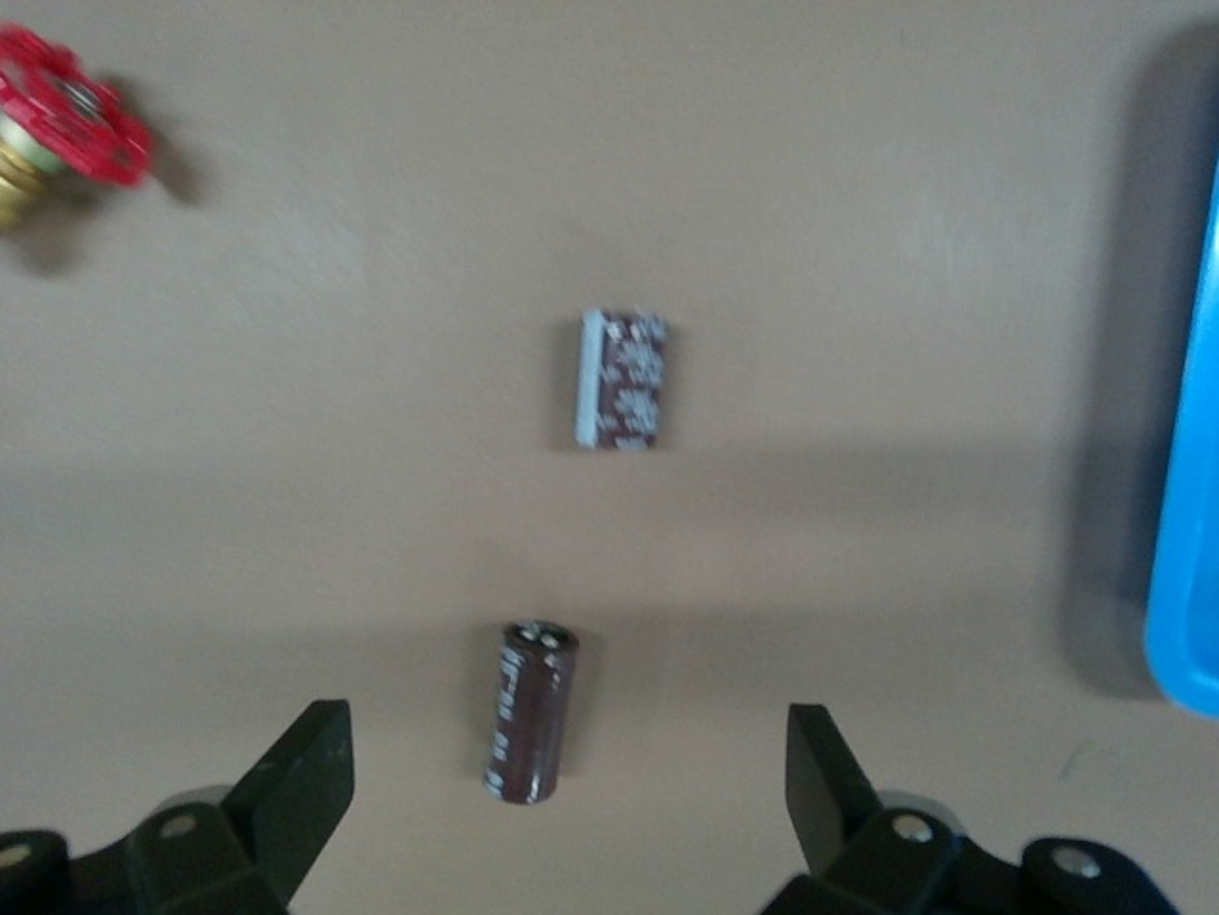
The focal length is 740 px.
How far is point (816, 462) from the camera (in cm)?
28.6
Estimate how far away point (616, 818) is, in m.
0.30
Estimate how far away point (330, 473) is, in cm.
27.8
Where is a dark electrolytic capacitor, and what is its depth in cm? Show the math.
Location: (539, 649)
Edges: (519, 803), (543, 622)
Apparent span = √((543 - 519)² + (803 - 622)²) = 183 px
Actual span ≈ 6.7 cm
Distance = focal length · actual span / apparent span = 740 · 6.7 / 183 = 27.1 cm
